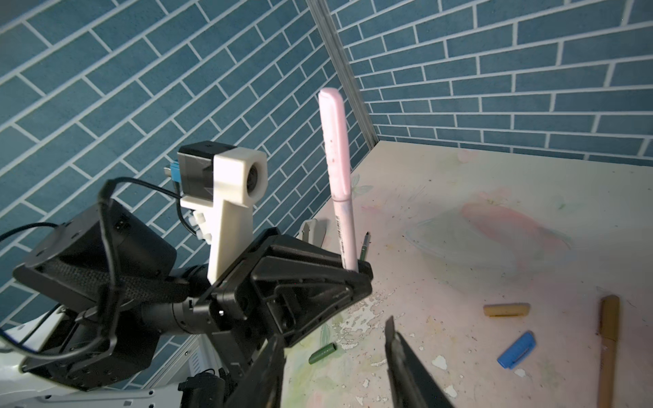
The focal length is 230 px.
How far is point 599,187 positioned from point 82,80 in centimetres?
93.6

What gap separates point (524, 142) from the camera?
51.3 cm

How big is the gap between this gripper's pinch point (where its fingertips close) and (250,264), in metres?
0.091

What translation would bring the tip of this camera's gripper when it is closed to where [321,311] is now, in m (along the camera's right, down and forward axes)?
(-0.007, 0.016, 0.073)

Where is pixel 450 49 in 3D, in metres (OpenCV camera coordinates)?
(0.248, -0.324, 0.484)

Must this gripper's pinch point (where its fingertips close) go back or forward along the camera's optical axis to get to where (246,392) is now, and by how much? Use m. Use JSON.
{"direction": "back", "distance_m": 0.030}

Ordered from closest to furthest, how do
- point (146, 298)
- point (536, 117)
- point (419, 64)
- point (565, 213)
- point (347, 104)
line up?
point (146, 298) < point (565, 213) < point (536, 117) < point (419, 64) < point (347, 104)

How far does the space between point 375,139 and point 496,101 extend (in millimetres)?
417

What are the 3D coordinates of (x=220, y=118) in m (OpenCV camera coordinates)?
(-0.271, -0.216, 0.558)

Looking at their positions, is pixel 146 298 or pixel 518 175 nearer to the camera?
pixel 146 298

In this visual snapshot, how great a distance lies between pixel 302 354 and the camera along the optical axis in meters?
0.476

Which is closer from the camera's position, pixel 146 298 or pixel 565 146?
pixel 146 298

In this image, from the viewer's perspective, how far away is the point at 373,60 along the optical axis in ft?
2.086

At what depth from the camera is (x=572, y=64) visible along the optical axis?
1.227ft

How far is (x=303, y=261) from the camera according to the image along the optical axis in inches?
6.45

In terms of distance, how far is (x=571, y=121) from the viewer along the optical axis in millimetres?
428

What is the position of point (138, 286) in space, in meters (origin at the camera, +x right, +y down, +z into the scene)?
(-0.141, 0.049, 0.166)

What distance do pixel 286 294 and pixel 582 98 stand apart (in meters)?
0.569

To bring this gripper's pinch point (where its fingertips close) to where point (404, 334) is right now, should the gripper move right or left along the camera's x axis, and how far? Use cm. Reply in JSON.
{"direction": "right", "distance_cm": 12.9}

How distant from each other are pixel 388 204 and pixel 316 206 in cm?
28.3

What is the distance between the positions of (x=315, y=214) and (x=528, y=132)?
1.844 feet

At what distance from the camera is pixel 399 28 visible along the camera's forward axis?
527 millimetres

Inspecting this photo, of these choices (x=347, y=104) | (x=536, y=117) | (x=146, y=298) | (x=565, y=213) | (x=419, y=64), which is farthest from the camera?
(x=347, y=104)

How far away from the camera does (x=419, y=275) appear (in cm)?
46.2

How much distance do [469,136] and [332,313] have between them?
61.6 cm

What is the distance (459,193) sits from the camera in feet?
1.762
